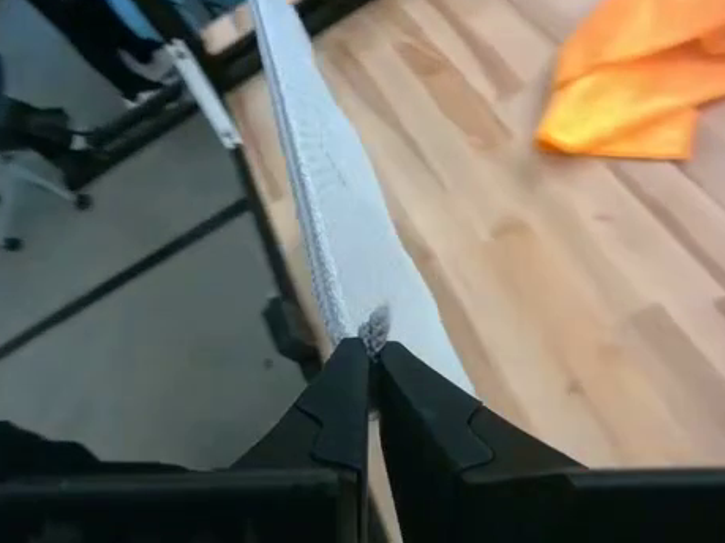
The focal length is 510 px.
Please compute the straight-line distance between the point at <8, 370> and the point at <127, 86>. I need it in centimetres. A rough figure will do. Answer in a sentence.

The straight-line distance between the point at <8, 370> and the point at <127, 86> is 121 centimetres.

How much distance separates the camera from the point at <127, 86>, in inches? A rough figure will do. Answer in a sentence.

From where the picture was taken, the point at <127, 86> is about 81 inches away.

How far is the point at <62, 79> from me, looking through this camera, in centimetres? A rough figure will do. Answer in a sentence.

The point at <62, 79> has a depth from the camera of 252 centimetres.

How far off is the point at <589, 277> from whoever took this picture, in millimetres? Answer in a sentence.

Measured from the camera, the point at <589, 277> is 446 millimetres away.

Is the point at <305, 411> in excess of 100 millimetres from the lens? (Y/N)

N.

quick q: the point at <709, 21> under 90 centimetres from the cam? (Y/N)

Y.

